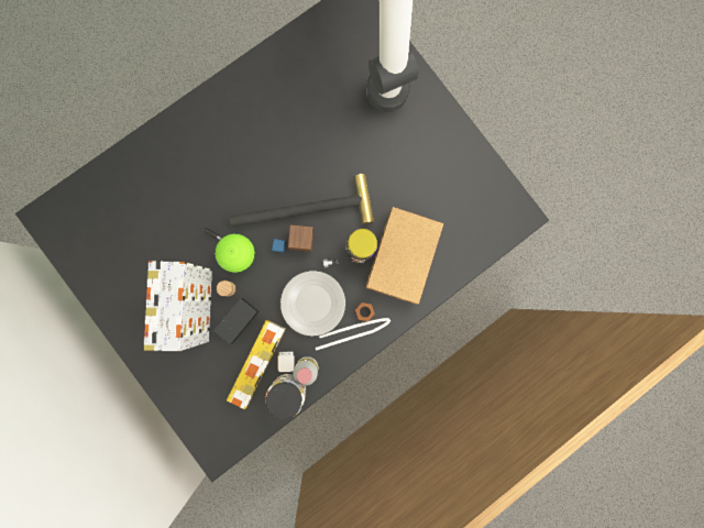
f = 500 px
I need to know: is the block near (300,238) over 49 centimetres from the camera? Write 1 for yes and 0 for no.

1

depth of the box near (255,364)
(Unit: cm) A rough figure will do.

As far as I can tell, the box near (255,364) is 108 centimetres from the camera.

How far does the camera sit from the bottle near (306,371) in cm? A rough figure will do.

Looking through the camera, the bottle near (306,371) is about 100 centimetres away.

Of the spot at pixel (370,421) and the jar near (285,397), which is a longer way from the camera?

Between the spot at pixel (370,421) and the jar near (285,397), the one lying at greater depth is the spot at pixel (370,421).

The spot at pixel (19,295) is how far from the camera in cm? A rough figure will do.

The spot at pixel (19,295) lies at roughly 112 centimetres from the camera.

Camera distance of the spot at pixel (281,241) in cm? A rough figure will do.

In this image, the depth of the spot at pixel (281,241) is roughly 111 centimetres.

